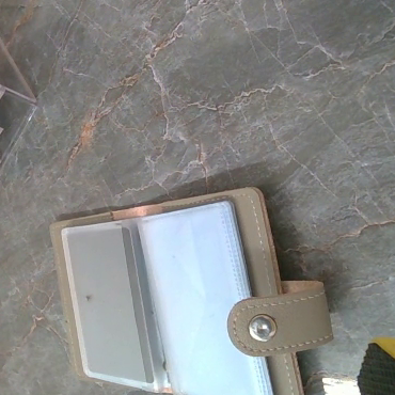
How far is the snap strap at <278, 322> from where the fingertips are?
7.3 centimeters.

